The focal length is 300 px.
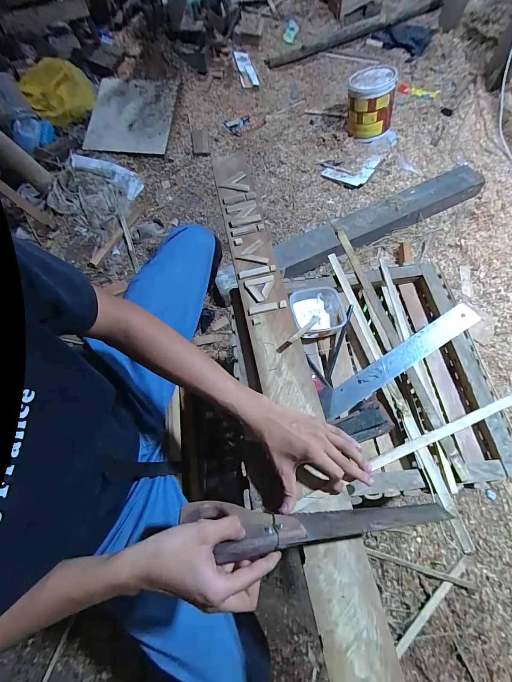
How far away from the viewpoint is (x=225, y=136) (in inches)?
52.19

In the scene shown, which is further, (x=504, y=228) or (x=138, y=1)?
(x=138, y=1)

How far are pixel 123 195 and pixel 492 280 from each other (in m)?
1.382

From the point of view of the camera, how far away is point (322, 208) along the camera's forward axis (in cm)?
119.8

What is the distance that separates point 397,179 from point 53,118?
1475mm

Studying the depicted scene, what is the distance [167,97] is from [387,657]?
177.1cm

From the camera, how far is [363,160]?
123.7 cm

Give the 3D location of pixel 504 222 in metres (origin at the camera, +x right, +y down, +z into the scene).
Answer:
(0.916, -0.439, 1.110)

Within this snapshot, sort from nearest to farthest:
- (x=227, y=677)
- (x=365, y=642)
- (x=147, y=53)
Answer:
(x=365, y=642), (x=227, y=677), (x=147, y=53)

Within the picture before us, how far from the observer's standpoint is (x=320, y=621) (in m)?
0.369

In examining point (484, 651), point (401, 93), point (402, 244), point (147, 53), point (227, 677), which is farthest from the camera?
point (401, 93)

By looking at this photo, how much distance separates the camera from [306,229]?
3.809ft

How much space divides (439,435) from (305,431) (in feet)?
0.669

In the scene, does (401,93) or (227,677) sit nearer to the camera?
(227,677)

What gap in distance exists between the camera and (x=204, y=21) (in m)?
1.301

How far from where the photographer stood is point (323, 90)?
4.584 ft

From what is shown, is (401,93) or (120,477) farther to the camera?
(401,93)

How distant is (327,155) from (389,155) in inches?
9.97

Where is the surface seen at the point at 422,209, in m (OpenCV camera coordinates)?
(0.612, -0.484, 1.102)

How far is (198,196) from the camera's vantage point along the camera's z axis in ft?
3.975

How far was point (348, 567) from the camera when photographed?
1.283 feet

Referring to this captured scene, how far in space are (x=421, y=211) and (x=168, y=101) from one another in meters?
1.139

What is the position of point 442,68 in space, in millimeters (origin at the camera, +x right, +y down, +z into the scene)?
(946, -1386, 1524)
